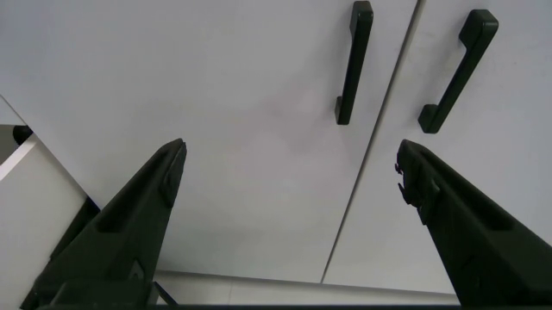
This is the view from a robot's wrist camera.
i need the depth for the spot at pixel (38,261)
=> roughly 381 mm
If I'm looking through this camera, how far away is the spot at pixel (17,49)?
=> roughly 259 mm
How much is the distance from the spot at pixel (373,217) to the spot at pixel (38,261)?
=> roughly 492 mm
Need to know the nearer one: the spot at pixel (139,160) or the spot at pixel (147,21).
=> the spot at pixel (147,21)
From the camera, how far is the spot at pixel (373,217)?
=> roughly 462 mm
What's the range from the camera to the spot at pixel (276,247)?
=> roughly 547 mm
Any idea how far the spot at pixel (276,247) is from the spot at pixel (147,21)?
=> roughly 441 mm
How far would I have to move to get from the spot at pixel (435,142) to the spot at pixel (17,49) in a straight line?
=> roughly 445 mm
